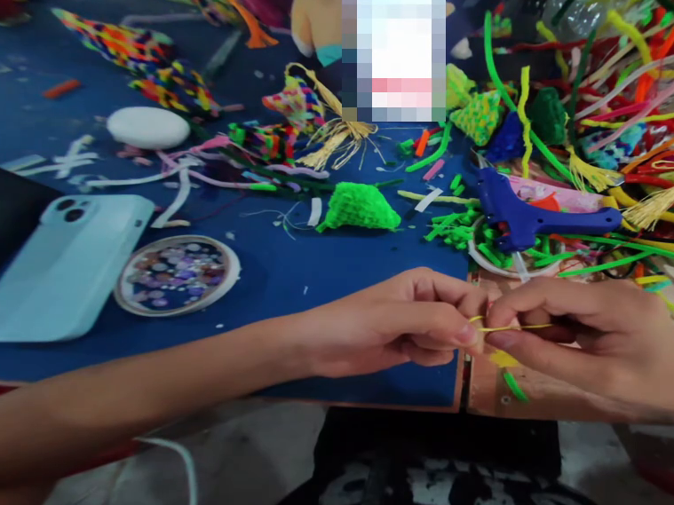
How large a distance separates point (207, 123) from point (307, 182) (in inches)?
5.90

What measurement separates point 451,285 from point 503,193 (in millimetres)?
142

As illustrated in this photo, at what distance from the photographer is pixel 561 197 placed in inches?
8.61

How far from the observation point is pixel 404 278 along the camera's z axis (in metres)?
0.151

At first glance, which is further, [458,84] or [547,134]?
[458,84]

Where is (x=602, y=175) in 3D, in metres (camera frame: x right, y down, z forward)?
(0.240, -0.102, 0.205)

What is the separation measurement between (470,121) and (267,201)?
0.714 ft

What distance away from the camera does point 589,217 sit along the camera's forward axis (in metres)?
0.178

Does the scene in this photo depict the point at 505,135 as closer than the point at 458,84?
Yes

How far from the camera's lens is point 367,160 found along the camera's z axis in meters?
0.306

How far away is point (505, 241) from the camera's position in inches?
7.79

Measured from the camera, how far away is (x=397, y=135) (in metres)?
0.311

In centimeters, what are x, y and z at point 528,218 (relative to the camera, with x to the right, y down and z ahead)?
(14.7, -3.9, 19.5)

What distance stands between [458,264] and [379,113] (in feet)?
0.989

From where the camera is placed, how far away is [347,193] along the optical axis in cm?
22.8

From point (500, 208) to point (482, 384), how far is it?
18.4 cm

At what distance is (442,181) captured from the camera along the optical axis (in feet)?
0.878

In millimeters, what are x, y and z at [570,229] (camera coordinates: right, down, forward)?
(183, -28, 185)

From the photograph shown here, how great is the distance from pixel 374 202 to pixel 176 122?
0.234 metres

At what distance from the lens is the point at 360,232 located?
0.267 meters
